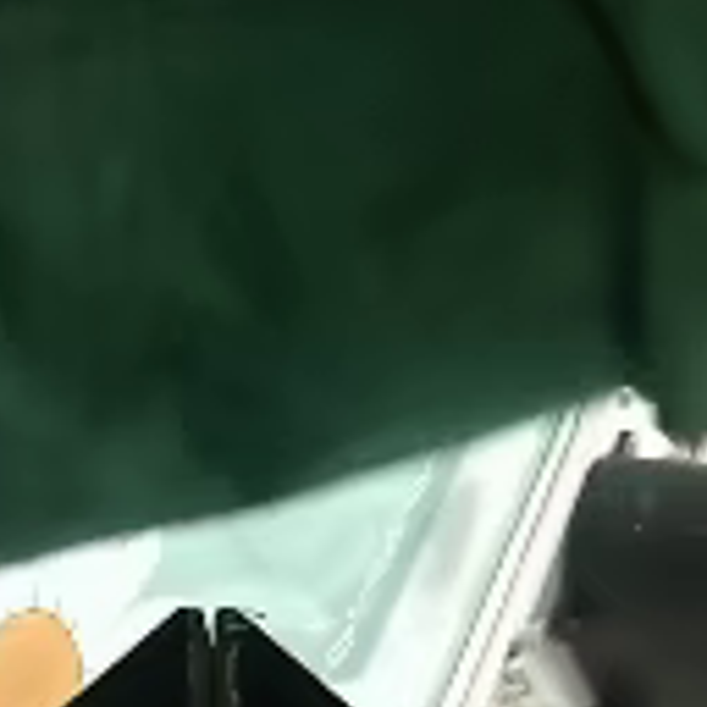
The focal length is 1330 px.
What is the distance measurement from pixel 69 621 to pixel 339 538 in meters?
0.125

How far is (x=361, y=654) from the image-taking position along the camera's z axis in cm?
44.1

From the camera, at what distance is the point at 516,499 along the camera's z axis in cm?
54.2

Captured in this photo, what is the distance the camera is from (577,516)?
0.611 m

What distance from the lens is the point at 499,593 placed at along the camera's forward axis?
0.536 meters

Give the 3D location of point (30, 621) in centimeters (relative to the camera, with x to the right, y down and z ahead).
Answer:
(-7.7, 6.4, 31.1)

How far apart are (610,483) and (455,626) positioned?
0.482 feet

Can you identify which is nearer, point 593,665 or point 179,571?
point 179,571

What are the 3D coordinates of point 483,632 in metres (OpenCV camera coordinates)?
(0.051, 0.110, 0.525)

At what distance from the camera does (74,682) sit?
0.324 m

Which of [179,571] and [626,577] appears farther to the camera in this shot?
[626,577]

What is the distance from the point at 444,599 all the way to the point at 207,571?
14.4cm

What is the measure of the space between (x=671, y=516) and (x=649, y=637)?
54 millimetres

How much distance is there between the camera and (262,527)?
1.287 ft

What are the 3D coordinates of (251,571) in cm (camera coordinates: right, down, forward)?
(-3.0, 6.4, 38.8)

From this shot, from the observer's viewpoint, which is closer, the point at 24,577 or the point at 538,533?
the point at 24,577

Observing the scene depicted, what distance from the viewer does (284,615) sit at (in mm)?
403

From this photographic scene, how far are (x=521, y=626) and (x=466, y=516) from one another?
0.077 m

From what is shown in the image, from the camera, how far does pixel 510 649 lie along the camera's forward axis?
1.793ft

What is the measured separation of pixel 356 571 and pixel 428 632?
5.7 centimetres

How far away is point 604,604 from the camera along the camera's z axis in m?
0.598
